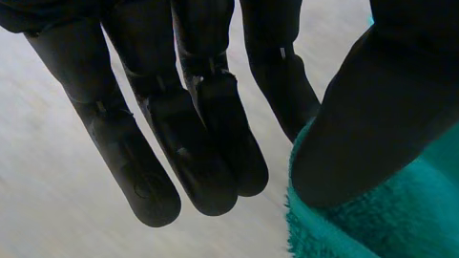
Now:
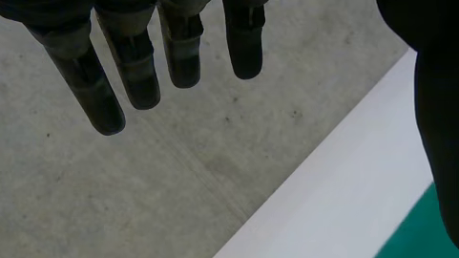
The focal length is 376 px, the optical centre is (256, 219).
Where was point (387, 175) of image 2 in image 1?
out of view
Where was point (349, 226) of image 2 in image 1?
out of view
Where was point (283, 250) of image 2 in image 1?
out of view
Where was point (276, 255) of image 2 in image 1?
out of view
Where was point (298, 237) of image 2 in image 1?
out of view
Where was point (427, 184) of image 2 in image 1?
out of view
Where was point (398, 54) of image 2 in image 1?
out of view
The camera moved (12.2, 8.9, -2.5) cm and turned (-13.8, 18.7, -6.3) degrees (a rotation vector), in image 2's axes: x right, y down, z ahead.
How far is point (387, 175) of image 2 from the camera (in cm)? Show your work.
Same point in image 1: out of view, so can't triangulate
Depth by eye ≈ 38.8 cm
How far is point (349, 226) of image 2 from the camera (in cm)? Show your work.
Same point in image 1: out of view, so can't triangulate
Depth by eye ≈ 36.2 cm
